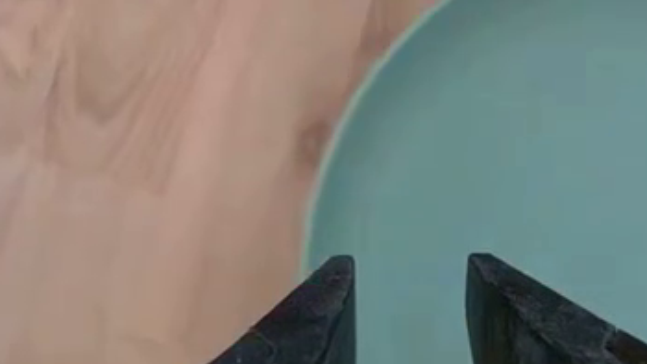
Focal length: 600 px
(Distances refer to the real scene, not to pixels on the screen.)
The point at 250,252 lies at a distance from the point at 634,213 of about 120 mm.
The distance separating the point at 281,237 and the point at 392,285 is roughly 38 mm.
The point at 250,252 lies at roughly 189 mm from the camera.
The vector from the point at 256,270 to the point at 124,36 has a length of 86 mm.
